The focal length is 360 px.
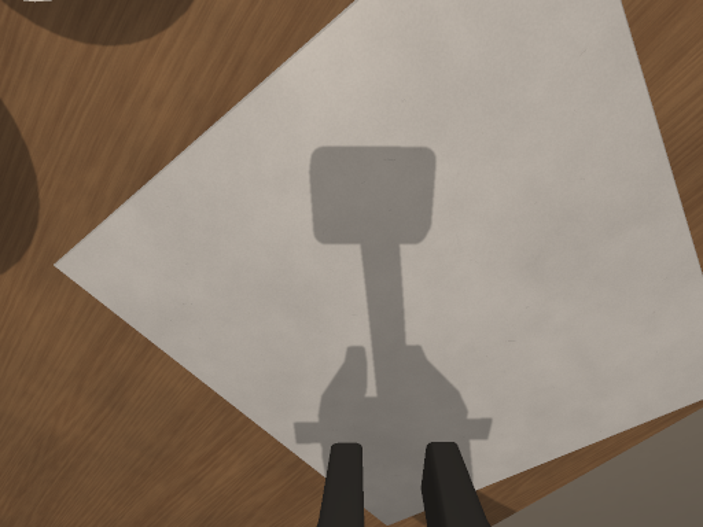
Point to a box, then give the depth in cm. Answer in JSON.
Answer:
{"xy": [424, 244], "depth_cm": 14.9}

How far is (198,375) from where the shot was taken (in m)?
0.180

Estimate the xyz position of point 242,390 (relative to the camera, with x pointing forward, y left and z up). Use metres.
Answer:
(0.185, 0.055, -0.065)

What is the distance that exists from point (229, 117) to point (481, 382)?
16.6cm

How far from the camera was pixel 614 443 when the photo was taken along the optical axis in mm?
281

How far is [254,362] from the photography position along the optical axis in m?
0.177

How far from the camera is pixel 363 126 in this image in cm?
12.7

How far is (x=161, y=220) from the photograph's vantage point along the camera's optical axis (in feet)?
0.464

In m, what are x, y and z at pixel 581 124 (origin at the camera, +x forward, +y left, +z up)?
(0.128, -0.081, 0.049)

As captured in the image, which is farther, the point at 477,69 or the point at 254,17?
the point at 254,17

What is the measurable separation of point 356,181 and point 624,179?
10.1cm

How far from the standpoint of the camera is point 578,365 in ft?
0.596

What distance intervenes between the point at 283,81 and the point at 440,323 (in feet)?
0.386

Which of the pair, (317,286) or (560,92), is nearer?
(560,92)

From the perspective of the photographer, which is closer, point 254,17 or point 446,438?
point 254,17

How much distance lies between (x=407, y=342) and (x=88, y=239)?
5.57 inches

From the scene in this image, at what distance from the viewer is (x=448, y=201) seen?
0.459ft

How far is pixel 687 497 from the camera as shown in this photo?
186.5 cm
